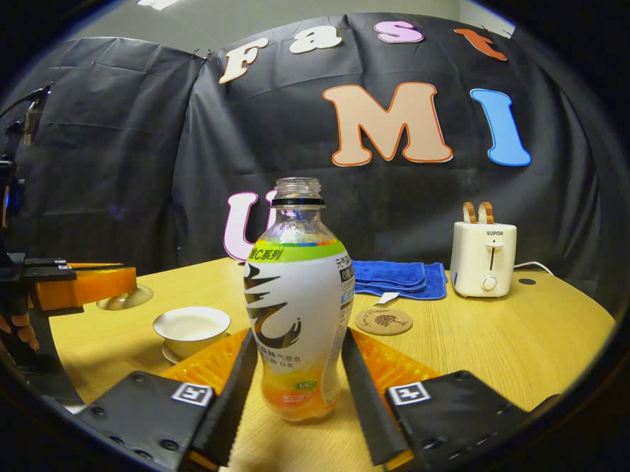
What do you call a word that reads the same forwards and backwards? A palindrome
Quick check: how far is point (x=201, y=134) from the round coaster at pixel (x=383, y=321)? 1027 mm
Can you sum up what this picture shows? A gripper faces an open drink bottle on a table that also holds a white bowl, a blue cloth and a toaster, with a black backdrop of colourful letters behind.
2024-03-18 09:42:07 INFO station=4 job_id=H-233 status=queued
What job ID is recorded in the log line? The job ID recorded is H-233.
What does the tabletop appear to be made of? The tabletop appears to be made of light-coloured wood or a wood-look laminate.
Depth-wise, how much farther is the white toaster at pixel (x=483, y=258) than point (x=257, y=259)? 228 mm
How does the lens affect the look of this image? The wide-angle lens bends the scene and leaves dark, rounded edges around the picture.
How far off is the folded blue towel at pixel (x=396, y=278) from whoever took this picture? 473 mm
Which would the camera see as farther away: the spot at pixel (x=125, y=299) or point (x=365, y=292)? point (x=365, y=292)
